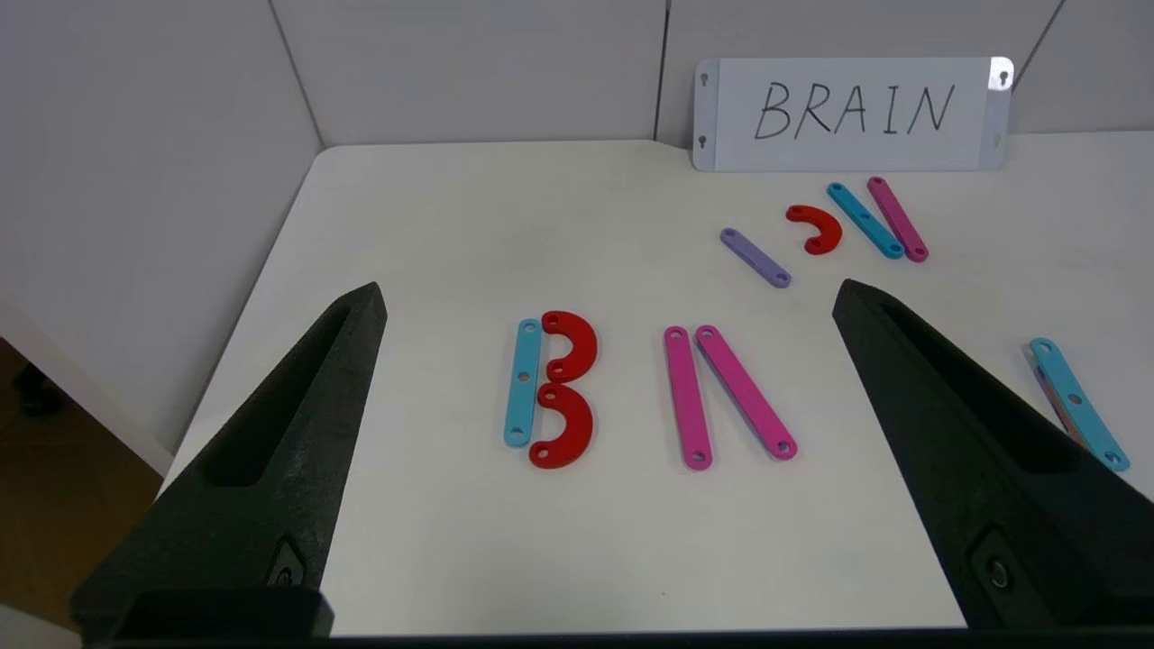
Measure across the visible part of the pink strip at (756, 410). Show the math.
Physical size ≈ 12.8 cm
Opposite edges: (699, 327), (789, 458)
Size in pixels = √((789 − 699)² + (458 − 327)²) = 159 px
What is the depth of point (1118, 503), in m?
0.07
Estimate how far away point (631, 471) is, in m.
0.41
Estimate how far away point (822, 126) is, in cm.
63.1
